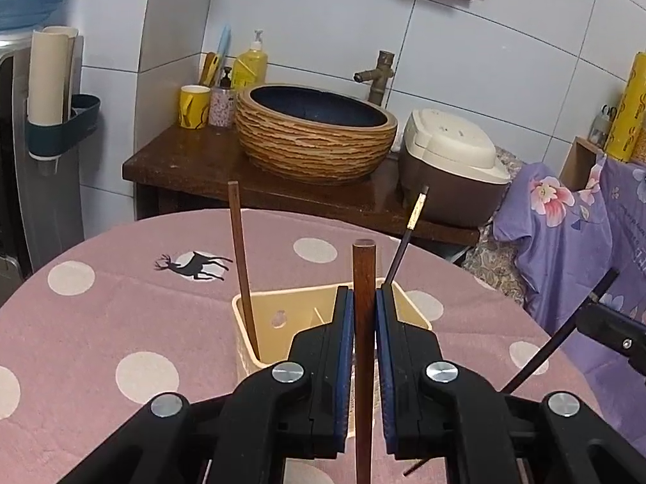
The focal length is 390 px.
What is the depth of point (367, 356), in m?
0.116
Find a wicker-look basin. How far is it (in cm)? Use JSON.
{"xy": [301, 133], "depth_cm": 74.9}
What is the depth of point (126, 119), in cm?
73.6
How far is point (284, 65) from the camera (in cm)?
109.6
